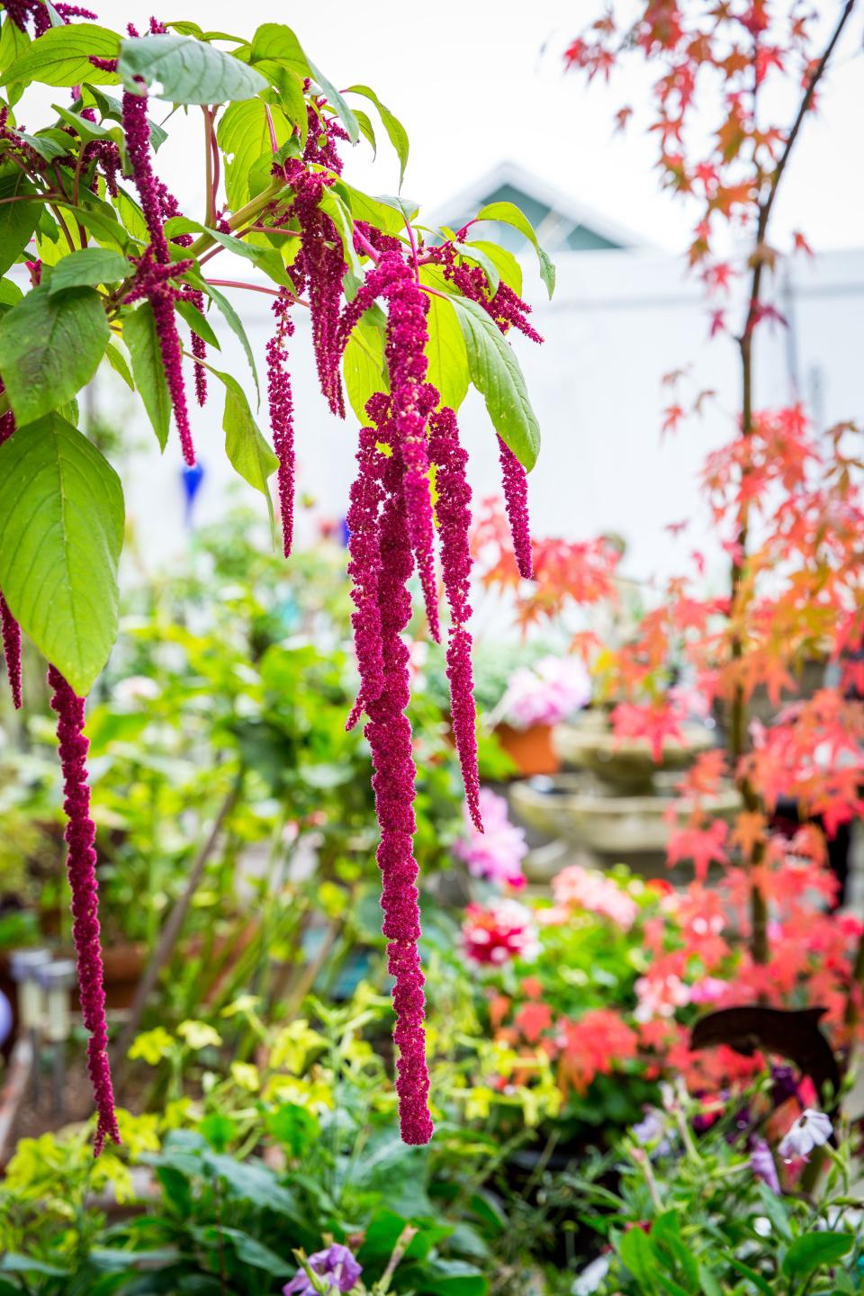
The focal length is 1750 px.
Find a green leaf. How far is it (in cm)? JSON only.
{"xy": [499, 382], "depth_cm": 93.6}
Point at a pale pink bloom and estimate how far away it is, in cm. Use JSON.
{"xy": [492, 844], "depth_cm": 217.3}
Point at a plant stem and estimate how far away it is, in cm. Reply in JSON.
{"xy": [174, 925], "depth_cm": 199.7}
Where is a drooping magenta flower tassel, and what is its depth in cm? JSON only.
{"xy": [397, 814], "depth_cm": 93.1}
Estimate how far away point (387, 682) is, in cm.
93.9
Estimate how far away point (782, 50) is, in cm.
180.1
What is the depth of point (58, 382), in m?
0.903
